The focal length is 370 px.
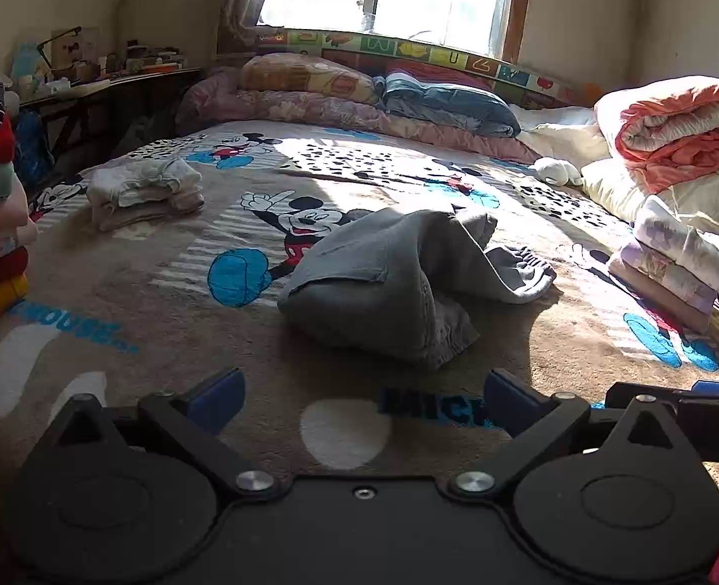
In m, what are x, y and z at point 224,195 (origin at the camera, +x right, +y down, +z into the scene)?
(-0.250, -0.178, 0.644)

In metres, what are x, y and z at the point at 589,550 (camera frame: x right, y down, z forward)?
(0.034, 0.039, 0.038)

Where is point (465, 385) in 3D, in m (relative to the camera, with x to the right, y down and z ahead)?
(0.100, 0.089, 0.338)

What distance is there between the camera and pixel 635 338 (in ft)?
1.413

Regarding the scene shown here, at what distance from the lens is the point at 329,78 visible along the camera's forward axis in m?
1.321

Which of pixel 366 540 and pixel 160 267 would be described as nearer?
pixel 366 540

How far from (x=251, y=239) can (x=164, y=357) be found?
25.0 centimetres

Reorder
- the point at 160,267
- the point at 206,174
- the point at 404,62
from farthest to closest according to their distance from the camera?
the point at 404,62 → the point at 206,174 → the point at 160,267

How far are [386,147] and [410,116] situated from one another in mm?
290

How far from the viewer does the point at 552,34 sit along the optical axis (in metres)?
1.387

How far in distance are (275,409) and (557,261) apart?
0.543m

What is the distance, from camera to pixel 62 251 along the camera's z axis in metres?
0.421

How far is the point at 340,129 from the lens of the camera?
4.153ft

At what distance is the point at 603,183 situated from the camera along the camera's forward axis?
0.991m

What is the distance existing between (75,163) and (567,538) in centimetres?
210.3

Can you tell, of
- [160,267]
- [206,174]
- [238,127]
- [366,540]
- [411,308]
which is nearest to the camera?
[366,540]

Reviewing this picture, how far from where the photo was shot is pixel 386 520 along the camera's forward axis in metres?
0.052

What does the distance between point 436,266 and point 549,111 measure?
1.598 m

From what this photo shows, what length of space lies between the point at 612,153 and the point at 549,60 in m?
0.867

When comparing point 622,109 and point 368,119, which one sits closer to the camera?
point 622,109

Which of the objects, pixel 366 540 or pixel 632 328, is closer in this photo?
pixel 366 540

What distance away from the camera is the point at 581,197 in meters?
1.051

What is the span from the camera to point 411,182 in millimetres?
831
